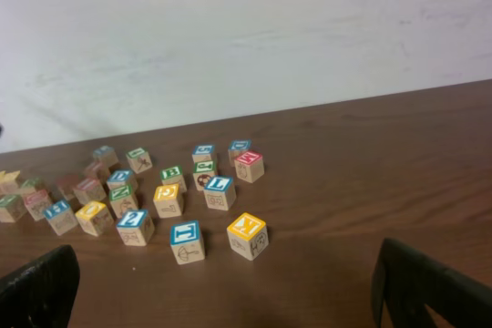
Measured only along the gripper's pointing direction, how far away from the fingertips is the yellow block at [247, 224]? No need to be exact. Approximately 18 centimetres
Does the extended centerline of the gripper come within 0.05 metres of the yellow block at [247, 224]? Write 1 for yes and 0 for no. 0
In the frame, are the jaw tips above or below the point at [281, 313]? Above
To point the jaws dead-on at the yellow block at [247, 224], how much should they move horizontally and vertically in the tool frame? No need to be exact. 3 centimetres to the right / 11 centimetres down
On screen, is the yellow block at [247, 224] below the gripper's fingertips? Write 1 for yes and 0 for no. 0
